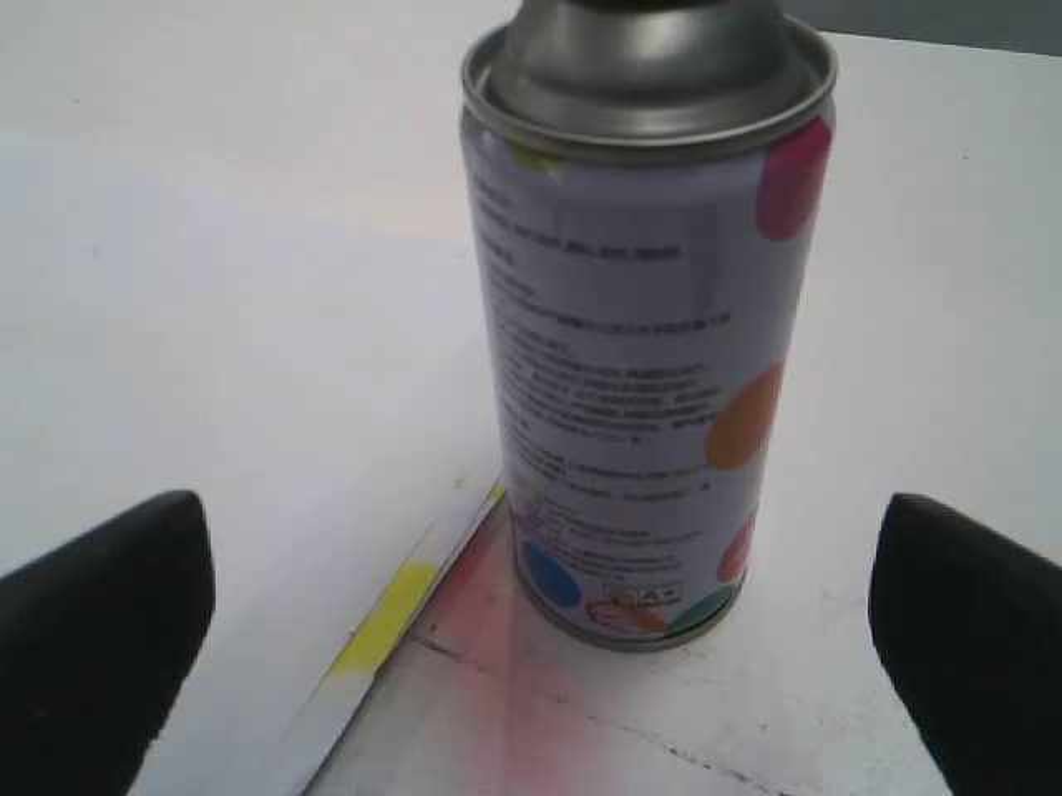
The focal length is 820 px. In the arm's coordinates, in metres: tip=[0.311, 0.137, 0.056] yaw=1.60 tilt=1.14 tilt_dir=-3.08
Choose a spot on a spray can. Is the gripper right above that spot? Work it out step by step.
Spray can: pixel (639, 317)
Where the gripper would land: (554, 778)
Error right in the image ~ 0.016 m
Error up in the image ~ 0.033 m
Image right, in the arm's axes = (cos(yaw), sin(yaw)) = (cos(1.60), sin(1.60)) = (-0.029, 1.000)
Image up, in the arm's axes = (-sin(yaw), cos(yaw)) = (-1.000, -0.029)
Move = error right * image right + error up * image up = 0.016 * (-0.029, 1.000) + 0.033 * (-1.000, -0.029) = (-0.033, 0.015) m
Target = tip + move = (0.311, 0.137) + (-0.033, 0.015) = (0.278, 0.152) m
Length of the move = sqrt((-0.033)**2 + 0.015**2) = 0.036 m
Lined up (within 0.02 m)? 0.036 >= 0.02, so no
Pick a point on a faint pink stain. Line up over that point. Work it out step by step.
Faint pink stain: pixel (548, 698)
Where the gripper would land: (554, 778)
Error right in the image ~ -0.002 m
Error up in the image ~ 0.017 m
Image right, in the arm's axes = (cos(yaw), sin(yaw)) = (cos(1.60), sin(1.60)) = (-0.029, 1.000)
Image up, in the arm's axes = (-sin(yaw), cos(yaw)) = (-1.000, -0.029)
Move = error right * image right + error up * image up = -0.002 * (-0.029, 1.000) + 0.017 * (-1.000, -0.029) = (-0.017, -0.002) m
Target = tip + move = (0.311, 0.137) + (-0.017, -0.002) = (0.294, 0.135) m
Length of the move = sqrt((-0.017)**2 + (-0.002)**2) = 0.017 m
Lined up before the move (within 0.02 m)? 0.017 < 0.02, so yes
